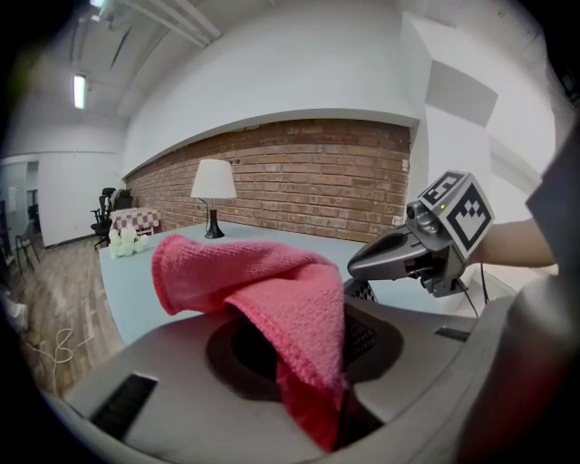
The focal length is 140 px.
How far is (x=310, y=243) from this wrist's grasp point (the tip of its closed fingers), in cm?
53.4

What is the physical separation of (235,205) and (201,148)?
622 mm

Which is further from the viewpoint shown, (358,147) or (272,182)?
(272,182)

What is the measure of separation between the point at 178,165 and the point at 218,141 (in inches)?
23.22

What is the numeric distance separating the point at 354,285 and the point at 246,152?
0.948m

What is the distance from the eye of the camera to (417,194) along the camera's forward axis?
485 millimetres

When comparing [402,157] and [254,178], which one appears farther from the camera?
[254,178]

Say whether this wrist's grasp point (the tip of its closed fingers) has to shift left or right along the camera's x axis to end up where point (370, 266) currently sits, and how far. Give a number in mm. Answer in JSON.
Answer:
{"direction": "right", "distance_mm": 84}

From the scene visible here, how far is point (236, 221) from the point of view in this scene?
91.0 cm

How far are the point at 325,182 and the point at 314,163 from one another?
124mm

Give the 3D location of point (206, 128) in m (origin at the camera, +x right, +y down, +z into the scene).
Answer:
(-0.612, -0.694, 0.704)

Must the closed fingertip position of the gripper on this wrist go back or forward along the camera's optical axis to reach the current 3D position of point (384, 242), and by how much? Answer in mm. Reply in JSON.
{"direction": "forward", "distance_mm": 73}

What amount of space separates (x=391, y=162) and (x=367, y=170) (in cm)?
13.7

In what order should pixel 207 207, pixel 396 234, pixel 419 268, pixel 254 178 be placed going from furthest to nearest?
1. pixel 207 207
2. pixel 254 178
3. pixel 396 234
4. pixel 419 268

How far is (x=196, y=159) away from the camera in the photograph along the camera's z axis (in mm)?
936

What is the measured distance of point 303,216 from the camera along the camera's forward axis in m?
0.769

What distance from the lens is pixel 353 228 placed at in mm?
700

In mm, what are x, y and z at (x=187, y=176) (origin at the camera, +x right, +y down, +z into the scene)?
(-986, -486, 1001)

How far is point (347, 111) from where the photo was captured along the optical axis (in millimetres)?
493

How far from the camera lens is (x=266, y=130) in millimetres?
730

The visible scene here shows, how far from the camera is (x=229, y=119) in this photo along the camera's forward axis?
2.112 ft

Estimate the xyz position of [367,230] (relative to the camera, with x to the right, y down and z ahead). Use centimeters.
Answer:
(38.2, 0.5, 68.0)

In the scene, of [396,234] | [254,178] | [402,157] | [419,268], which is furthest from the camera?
[254,178]

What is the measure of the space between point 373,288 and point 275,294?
355mm

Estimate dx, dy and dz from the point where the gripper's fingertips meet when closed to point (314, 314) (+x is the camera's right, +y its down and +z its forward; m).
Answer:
(0.000, -0.016, -0.056)

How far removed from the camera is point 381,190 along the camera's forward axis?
24.56 inches

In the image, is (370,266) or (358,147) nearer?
(370,266)
